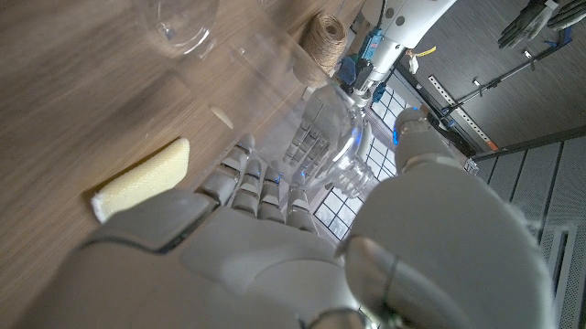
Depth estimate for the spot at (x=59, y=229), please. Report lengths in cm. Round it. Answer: 19
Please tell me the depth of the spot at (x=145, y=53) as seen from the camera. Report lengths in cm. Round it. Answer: 14
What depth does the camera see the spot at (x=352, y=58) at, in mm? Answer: 227
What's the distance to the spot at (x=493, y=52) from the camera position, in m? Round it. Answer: 1.48
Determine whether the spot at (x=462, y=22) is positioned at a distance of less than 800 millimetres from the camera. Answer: nope
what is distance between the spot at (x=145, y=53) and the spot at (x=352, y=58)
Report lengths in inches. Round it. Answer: 8
